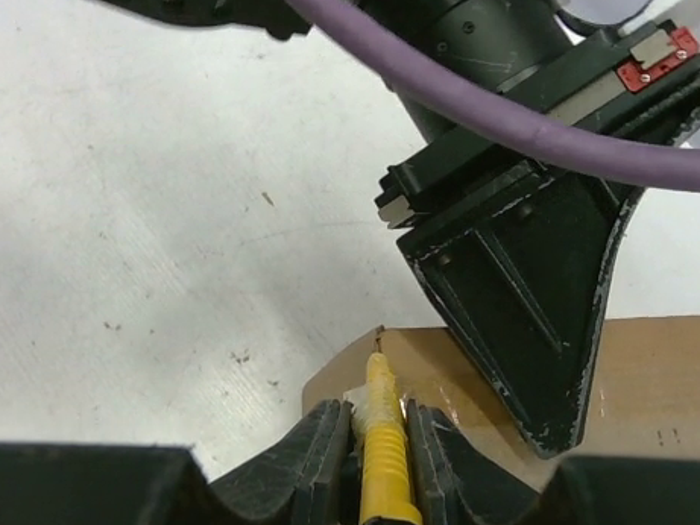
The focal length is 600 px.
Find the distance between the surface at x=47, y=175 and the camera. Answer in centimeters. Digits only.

38.4

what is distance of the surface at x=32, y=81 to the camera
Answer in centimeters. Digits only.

40.3

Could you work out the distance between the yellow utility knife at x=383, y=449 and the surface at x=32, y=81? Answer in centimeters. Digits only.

40.0

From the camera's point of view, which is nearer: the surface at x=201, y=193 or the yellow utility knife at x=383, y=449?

yellow utility knife at x=383, y=449

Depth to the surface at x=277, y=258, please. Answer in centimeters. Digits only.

39.4

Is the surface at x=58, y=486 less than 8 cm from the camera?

Yes

